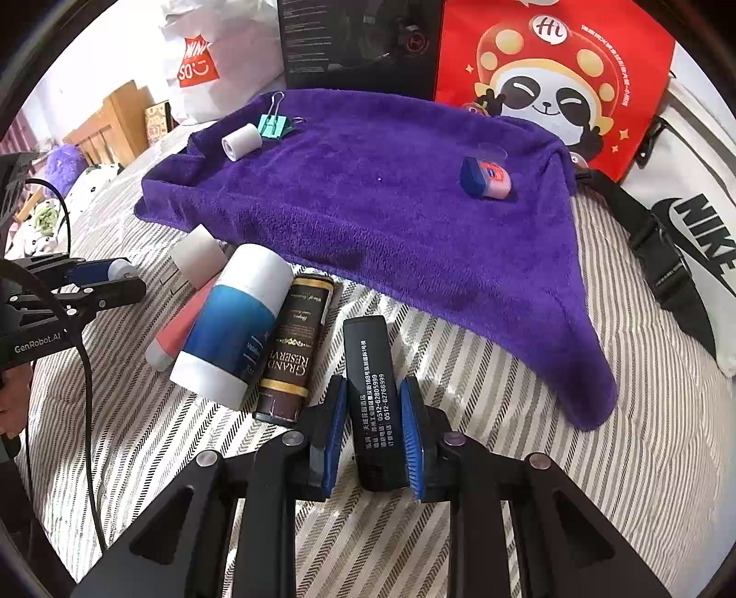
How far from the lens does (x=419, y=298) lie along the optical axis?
0.138 metres

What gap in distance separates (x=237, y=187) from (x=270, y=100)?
0.162 metres

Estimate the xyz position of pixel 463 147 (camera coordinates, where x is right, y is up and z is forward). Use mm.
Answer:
(85, 156, 225)

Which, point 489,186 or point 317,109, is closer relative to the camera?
point 489,186

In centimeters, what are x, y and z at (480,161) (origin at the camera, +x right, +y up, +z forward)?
(8.1, 11.5, 18.2)

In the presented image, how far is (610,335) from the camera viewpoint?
0.138 metres

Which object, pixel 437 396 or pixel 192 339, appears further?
pixel 437 396

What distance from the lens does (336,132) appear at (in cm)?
24.0

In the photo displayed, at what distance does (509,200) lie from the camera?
0.187m

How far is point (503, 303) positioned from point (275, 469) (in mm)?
106

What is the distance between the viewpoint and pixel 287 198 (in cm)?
18.7

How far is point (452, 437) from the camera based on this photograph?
7.6 cm

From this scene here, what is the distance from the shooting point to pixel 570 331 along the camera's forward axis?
0.337ft

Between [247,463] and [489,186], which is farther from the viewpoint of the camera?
[489,186]

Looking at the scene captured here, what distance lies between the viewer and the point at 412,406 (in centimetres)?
9.3

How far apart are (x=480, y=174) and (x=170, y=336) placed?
0.226m
